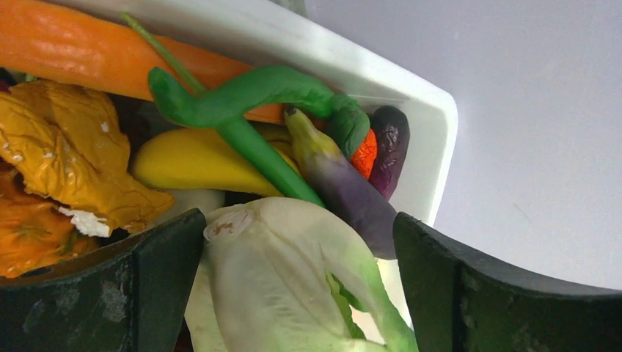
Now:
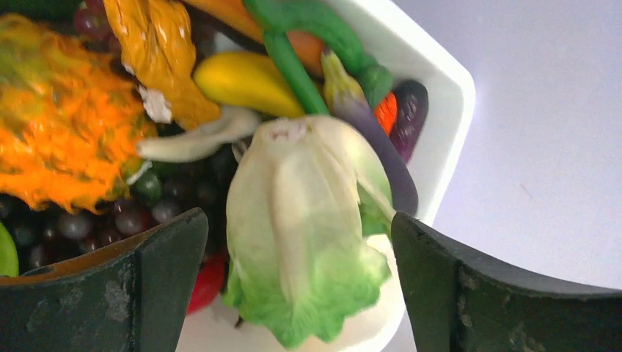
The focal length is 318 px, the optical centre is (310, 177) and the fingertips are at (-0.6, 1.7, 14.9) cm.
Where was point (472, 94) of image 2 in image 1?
[454, 116]
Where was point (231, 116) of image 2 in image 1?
[186, 201]
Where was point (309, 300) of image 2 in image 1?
out of view
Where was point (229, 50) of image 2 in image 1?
[170, 127]
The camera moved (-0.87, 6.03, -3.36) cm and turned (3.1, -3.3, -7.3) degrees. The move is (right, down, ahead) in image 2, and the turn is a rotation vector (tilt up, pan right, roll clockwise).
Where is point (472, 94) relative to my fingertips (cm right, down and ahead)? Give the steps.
Same point in image 1: (454, 116)
Lens distortion: small
Corrected for the turn = (454, 116) rotated by (-3.1, 3.3, 7.3) degrees = (481, 152)
Disparity in y = 152 − 94 = 58 px
Pixels from centre = 152 − 177 = -25 px
Depth = (focal length × move down − pixels from centre × move ahead) ÷ disparity = (318 × 6.03 − (-25) × (-3.36)) ÷ 58 = (1917.54 − 84) ÷ 58 = 1833.54 ÷ 58 = 31.6 cm
Right of the camera ≈ 16.2 cm
Down from the camera ≈ -8.4 cm
From the fingertips = (right, down, depth) − fingertips = (16.2, -8.4, 31.6) − (-0.6, 1.7, 14.9) = (16.8, -10.1, 16.7) cm
Between the fingers? no
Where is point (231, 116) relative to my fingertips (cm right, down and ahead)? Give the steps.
Same point in image 1: (186, 201)
Lens distortion: small
Corrected for the turn = (186, 201) rotated by (-3.1, 3.3, 7.3) degrees = (203, 203)
Disparity in y = 203 − 116 = 87 px
Pixels from centre = 203 − 177 = 26 px
Depth = (focal length × move down − pixels from centre × move ahead) ÷ disparity = (318 × 6.03 − 26 × (-3.36)) ÷ 87 = (1917.54 − (-87.36)) ÷ 87 = 2004.9 ÷ 87 = 23.0 cm
Right of the camera = (x − centre x) × depth ÷ focal length = (231 − 310) × 23.0 ÷ 318 = -5.7 cm
Down from the camera = (y − centre y) × depth ÷ focal length = (116 − 177) × 23.0 ÷ 318 = -4.4 cm
From the fingertips = (right, down, depth) − fingertips = (-5.7, -4.4, 23.0) − (-0.6, 1.7, 14.9) = (-5.1, -6.1, 8.1) cm
Between the fingers? no
